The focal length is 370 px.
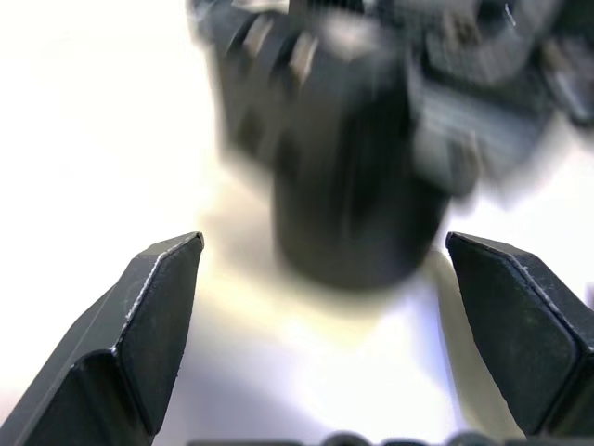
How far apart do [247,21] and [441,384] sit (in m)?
0.088

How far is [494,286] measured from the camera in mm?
78

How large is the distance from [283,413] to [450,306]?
5.2 cm

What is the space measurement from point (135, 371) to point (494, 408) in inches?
3.06

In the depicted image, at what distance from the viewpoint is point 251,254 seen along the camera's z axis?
0.352 ft

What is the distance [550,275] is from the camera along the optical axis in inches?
2.76

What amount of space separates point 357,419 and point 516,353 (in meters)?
0.036

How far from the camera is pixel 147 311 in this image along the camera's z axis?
2.61 inches

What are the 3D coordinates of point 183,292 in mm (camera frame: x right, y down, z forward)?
(-26, 15, 83)

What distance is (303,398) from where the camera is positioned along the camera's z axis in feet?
0.276

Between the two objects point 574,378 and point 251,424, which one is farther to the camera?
point 251,424

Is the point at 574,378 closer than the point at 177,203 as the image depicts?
Yes

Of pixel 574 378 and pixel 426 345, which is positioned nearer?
pixel 574 378

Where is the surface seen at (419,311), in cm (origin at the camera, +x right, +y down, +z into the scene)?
(3.3, 2.3, 9.9)

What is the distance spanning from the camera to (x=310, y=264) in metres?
0.104

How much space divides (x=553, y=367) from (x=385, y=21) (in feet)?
0.218

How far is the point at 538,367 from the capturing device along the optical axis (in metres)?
0.065

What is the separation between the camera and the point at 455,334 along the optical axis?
0.095m

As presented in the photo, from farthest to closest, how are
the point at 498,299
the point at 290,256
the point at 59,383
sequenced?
the point at 290,256
the point at 498,299
the point at 59,383

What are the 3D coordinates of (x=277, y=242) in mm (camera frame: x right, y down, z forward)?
(-6, 5, 105)

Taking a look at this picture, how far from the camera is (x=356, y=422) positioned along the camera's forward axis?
82 mm

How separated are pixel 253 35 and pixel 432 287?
78 millimetres

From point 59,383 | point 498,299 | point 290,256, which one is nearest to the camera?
point 59,383
